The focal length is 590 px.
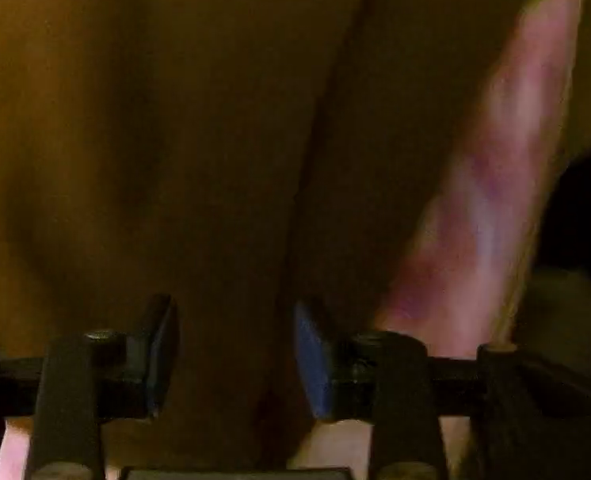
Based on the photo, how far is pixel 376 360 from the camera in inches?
3.98

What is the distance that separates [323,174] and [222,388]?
75mm

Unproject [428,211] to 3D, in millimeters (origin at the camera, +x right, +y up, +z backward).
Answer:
(42, 9, -183)

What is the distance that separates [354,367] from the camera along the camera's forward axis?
0.102 m

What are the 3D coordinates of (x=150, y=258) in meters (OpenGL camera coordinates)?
(-0.048, -0.006, -0.191)

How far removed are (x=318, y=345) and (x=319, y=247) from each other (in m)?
0.077

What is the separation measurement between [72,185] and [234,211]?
0.203ft

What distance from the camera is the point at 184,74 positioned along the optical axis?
0.207 metres

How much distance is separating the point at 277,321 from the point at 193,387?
0.033 meters

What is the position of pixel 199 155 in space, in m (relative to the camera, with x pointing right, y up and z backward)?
(-0.033, 0.028, -0.197)

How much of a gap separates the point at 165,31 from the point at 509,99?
13.0 centimetres

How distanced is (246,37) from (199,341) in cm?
10.7

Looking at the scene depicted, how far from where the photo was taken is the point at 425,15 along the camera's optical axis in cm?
19.6

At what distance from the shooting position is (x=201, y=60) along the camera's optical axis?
0.674 ft

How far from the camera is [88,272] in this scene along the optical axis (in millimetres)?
192

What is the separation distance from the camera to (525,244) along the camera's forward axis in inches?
6.98

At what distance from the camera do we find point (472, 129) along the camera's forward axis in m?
0.187

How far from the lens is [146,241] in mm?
192
